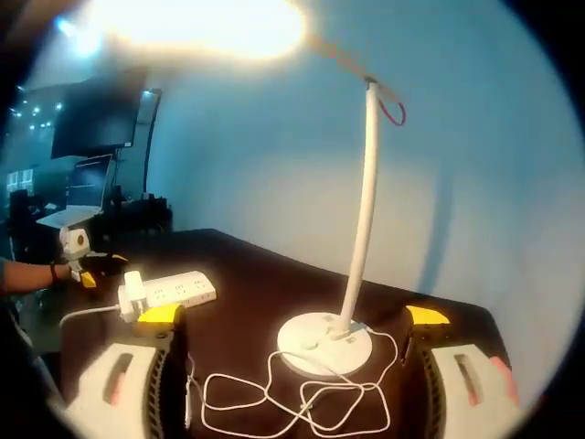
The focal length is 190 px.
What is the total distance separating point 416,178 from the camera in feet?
1.316

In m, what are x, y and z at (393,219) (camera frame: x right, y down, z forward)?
(0.253, -0.006, 0.448)

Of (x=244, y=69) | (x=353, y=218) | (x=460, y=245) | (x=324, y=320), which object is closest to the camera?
(x=324, y=320)

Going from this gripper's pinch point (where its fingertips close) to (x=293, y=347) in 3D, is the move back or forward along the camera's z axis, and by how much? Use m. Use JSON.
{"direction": "forward", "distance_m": 0.106}

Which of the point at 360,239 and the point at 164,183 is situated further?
the point at 164,183

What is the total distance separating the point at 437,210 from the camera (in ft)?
1.233

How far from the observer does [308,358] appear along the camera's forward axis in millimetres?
213

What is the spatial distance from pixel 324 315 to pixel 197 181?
1.037 m

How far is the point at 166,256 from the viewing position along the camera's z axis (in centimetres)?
50.6

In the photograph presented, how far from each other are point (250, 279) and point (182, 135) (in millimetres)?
1323

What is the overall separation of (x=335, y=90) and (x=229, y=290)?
2.092 ft

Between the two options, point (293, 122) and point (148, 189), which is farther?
point (148, 189)

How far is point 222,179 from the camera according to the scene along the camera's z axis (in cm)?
86.6

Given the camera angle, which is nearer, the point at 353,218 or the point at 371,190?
the point at 371,190

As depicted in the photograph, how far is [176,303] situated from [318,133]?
57.9cm

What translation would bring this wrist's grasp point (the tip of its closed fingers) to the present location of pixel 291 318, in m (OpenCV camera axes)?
(-0.017, 0.122, 0.194)

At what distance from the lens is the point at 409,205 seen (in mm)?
418

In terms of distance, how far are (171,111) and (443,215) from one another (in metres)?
2.234

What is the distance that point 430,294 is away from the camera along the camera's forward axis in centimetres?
39.2

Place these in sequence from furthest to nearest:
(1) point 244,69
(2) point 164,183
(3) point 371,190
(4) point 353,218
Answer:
(2) point 164,183 → (1) point 244,69 → (4) point 353,218 → (3) point 371,190

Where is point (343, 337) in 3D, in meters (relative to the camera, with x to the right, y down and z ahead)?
(0.075, 0.180, 0.253)

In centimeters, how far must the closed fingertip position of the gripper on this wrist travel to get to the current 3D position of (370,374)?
18.9

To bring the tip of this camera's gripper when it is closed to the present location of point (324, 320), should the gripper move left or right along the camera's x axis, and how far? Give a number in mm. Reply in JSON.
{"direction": "right", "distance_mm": 40}

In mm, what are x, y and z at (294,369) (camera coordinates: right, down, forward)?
(1, 193, 199)

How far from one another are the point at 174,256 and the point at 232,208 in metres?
0.371

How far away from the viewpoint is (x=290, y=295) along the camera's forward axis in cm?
40.2

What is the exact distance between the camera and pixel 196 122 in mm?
1045
